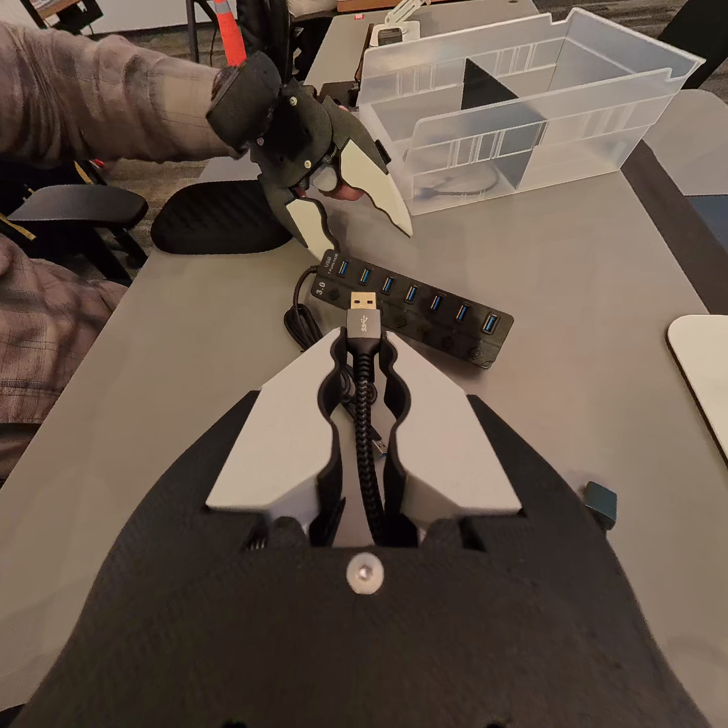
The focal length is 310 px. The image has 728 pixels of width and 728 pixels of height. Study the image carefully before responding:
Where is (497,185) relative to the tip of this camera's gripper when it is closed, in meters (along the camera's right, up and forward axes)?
(0.155, 0.194, 0.204)

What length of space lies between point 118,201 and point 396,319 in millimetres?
541

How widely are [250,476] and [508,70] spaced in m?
0.603

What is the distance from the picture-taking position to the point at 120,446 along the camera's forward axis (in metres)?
0.250

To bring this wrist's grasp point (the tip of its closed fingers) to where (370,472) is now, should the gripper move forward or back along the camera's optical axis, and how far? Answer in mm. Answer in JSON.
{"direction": "back", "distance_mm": 44}

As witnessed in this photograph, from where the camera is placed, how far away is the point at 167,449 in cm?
24.5

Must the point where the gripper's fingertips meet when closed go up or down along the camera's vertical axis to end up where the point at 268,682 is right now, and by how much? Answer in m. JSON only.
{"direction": "down", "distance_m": 0.056}

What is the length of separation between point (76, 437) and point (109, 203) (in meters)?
0.438

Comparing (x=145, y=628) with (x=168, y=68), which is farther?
(x=168, y=68)

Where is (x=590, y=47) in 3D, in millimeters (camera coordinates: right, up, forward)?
(281, 394, 380)

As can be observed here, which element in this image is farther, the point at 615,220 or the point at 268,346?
the point at 615,220

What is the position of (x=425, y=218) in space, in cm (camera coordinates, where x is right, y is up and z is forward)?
(7.3, 17.3, 36.4)

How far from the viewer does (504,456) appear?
7.5 centimetres

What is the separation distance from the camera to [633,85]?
0.948 ft

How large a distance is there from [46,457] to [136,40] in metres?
5.930

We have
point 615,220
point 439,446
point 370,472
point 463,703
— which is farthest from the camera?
point 615,220

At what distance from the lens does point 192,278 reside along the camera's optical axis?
34.7cm

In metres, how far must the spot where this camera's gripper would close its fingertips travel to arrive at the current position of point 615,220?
0.359

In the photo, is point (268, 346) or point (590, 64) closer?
point (268, 346)

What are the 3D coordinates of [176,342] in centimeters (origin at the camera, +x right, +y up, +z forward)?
(-18.5, 2.1, 30.1)

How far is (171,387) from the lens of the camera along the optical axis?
0.275 m

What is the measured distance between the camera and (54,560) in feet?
0.691

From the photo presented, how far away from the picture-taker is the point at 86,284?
0.422 m

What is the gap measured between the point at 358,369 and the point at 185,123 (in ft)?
1.202

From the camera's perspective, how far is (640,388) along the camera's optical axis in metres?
0.237

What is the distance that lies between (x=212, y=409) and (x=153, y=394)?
60 mm

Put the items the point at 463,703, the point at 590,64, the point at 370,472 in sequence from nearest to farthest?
1. the point at 463,703
2. the point at 370,472
3. the point at 590,64
